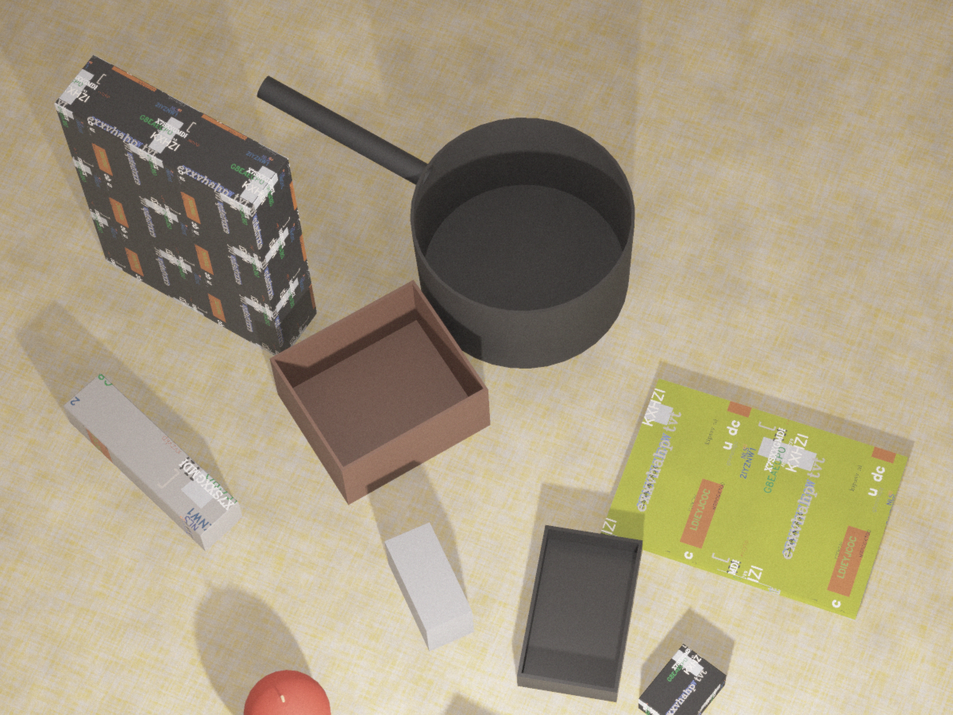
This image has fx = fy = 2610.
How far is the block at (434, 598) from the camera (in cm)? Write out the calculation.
Physical size ≈ 10.1 cm
Edge pixels: (405, 533), (454, 640)
Size in the image = √((454 − 405)² + (640 − 533)²) = 118 px
Distance from the camera = focal length × physical size / size in the image = 2610 × 10.1 / 118 = 223.4 cm
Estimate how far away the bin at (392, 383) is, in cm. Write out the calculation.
Physical size ≈ 15.8 cm
Edge pixels: (303, 434), (458, 347)
Size in the image = √((458 − 303)² + (434 − 347)²) = 178 px
Distance from the camera = focal length × physical size / size in the image = 2610 × 15.8 / 178 = 231.7 cm
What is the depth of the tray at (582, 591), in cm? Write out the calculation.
Physical size ≈ 14.8 cm
Edge pixels: (565, 694), (593, 532)
Size in the image = √((593 − 565)² + (694 − 532)²) = 164 px
Distance from the camera = focal length × physical size / size in the image = 2610 × 14.8 / 164 = 235.5 cm
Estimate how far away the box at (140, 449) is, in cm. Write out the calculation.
Physical size ≈ 18.7 cm
Edge pixels: (79, 391), (226, 531)
Size in the image = √((226 − 79)² + (531 − 391)²) = 203 px
Distance from the camera = focal length × physical size / size in the image = 2610 × 18.7 / 203 = 240.4 cm
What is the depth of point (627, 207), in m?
2.347
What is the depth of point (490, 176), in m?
2.438
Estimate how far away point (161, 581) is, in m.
2.299
